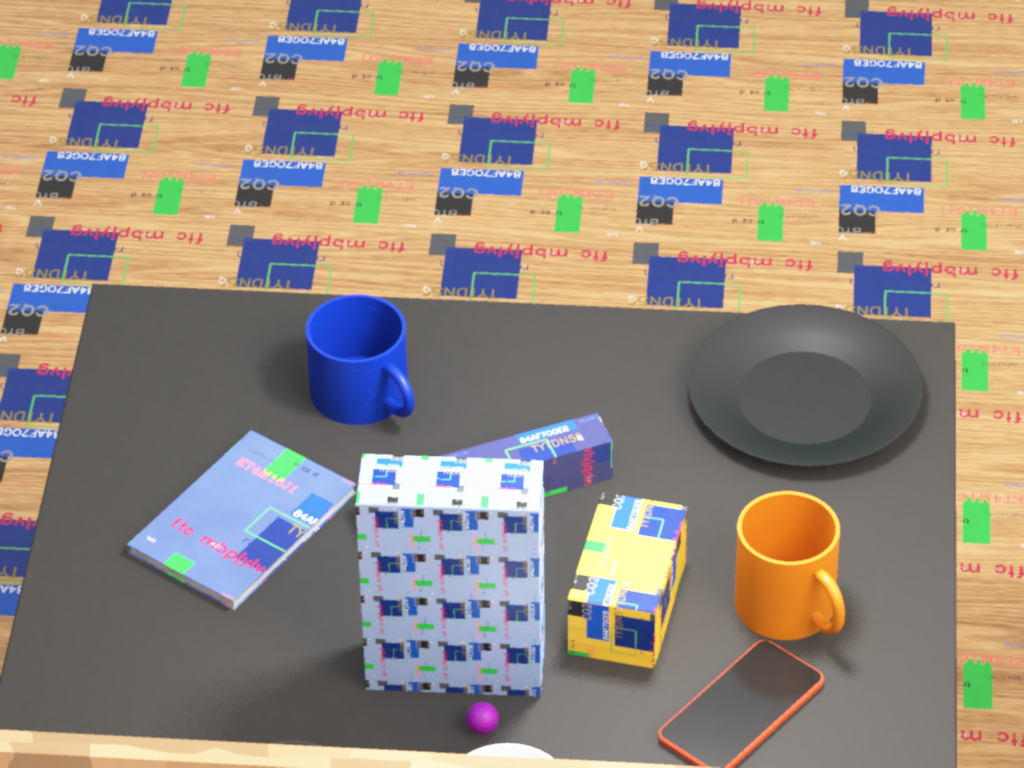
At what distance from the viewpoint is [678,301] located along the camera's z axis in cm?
452.9

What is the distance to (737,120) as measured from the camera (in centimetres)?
476.4

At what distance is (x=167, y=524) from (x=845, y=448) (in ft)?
1.963

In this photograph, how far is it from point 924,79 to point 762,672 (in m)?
1.708

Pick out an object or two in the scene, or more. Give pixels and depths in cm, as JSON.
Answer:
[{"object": "box", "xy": [452, 574], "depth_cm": 315.1}, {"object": "mug", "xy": [358, 360], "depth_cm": 343.2}]

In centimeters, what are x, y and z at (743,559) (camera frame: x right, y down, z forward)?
(19.3, 14.6, 325.6)

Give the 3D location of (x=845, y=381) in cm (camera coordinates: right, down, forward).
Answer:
(30.0, -0.2, 351.1)

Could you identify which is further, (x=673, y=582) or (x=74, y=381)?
(x=74, y=381)

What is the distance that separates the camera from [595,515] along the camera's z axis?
3.303 meters

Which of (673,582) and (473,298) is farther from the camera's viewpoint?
(473,298)

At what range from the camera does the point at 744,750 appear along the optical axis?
3.191 metres

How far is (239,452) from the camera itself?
3445 mm

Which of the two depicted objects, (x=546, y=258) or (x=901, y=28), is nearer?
(x=546, y=258)

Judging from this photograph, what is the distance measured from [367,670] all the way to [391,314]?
391mm

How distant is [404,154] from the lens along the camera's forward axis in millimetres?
4726

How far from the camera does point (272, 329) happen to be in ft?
11.734

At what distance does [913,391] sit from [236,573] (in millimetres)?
630

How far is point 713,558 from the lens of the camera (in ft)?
11.023
